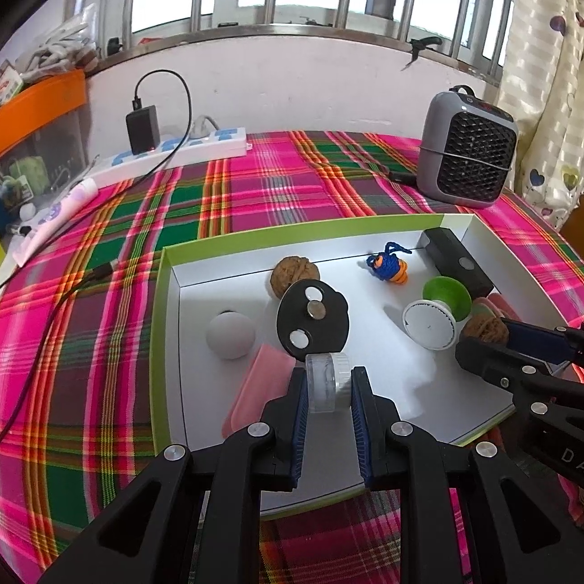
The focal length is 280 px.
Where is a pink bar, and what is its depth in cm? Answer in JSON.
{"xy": [256, 389], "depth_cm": 10.9}
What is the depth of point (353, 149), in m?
0.374
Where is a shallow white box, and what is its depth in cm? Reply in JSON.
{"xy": [173, 279], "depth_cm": 15.2}
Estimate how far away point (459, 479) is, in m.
0.062
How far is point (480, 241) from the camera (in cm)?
20.7
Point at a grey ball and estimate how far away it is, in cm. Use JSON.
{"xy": [230, 334], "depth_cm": 12.8}
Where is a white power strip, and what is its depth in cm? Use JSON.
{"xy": [209, 150], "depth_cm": 29.9}
